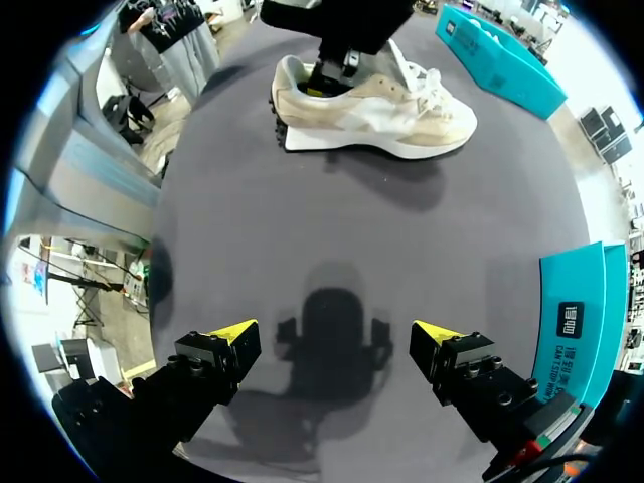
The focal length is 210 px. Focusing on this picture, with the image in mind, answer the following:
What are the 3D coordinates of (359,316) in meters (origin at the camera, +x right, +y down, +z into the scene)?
(0.026, 0.077, 0.227)

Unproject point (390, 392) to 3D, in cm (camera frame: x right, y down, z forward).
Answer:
(6.7, 17.9, 20.9)

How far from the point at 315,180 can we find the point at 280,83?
0.429ft

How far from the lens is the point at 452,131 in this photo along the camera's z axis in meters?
0.22

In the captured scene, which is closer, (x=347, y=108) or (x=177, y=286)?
(x=347, y=108)

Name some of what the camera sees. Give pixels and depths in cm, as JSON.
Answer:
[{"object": "shoe", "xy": [378, 102], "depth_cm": 18.2}]

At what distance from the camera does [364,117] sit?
201 mm

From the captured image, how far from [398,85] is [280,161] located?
0.18m

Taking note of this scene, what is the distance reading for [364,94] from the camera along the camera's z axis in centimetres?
17.5

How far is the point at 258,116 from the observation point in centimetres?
28.0

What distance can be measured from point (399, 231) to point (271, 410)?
282mm

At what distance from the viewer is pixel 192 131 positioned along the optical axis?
0.28 meters

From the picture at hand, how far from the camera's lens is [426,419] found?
19.9 centimetres

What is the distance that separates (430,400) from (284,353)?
201 mm

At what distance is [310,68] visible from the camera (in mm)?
192

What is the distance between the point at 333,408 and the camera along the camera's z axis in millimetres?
206

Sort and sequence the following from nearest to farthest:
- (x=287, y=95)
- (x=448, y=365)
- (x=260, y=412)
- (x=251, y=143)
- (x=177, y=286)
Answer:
(x=448, y=365) < (x=287, y=95) < (x=260, y=412) < (x=177, y=286) < (x=251, y=143)
